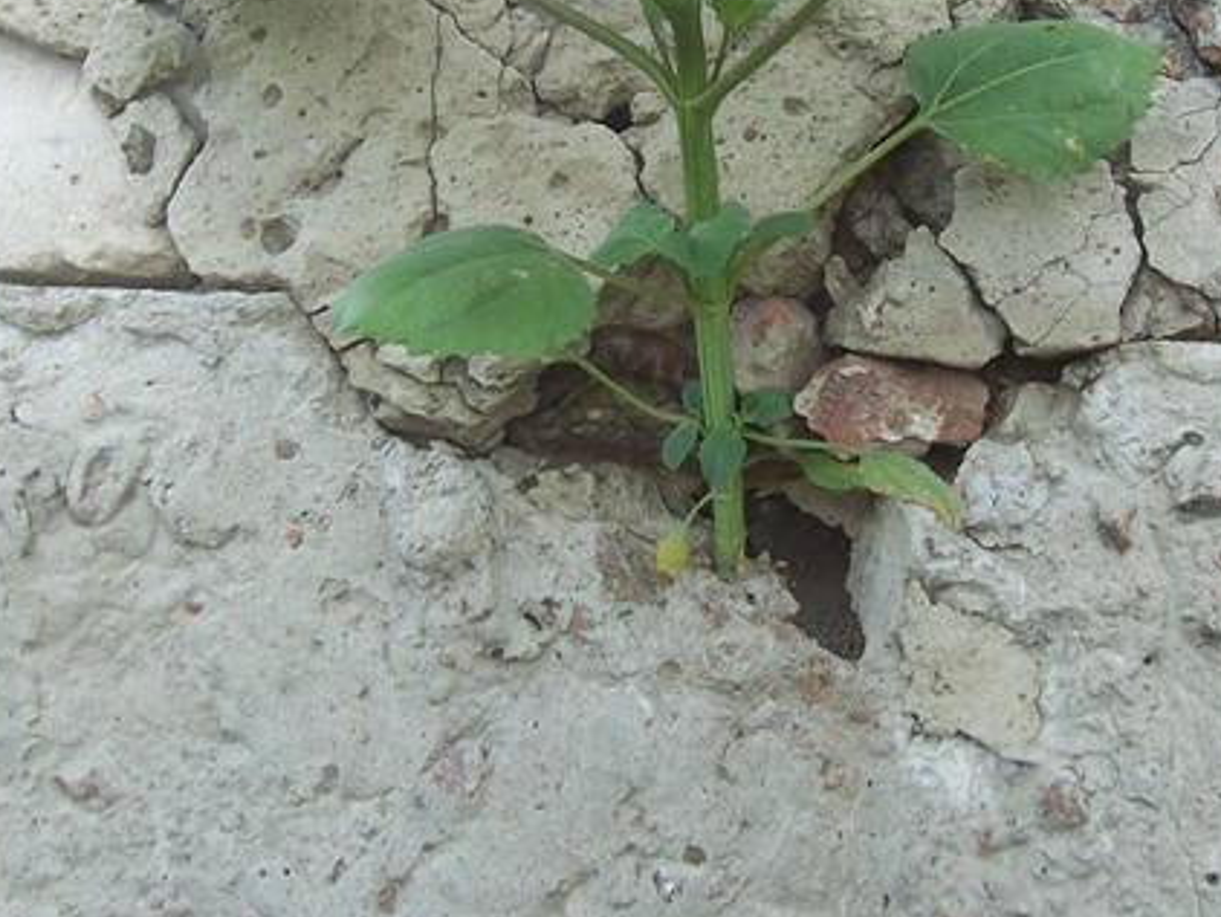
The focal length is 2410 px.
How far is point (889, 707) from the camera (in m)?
0.717
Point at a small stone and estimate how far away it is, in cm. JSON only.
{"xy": [921, 310], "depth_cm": 75.1}
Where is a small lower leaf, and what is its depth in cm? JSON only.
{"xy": [470, 296], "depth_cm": 67.8}
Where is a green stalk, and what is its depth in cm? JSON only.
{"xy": [707, 169], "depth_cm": 72.1}
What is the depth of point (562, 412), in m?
0.775
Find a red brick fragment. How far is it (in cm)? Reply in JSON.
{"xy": [892, 403], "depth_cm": 75.1}
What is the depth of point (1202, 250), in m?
0.745
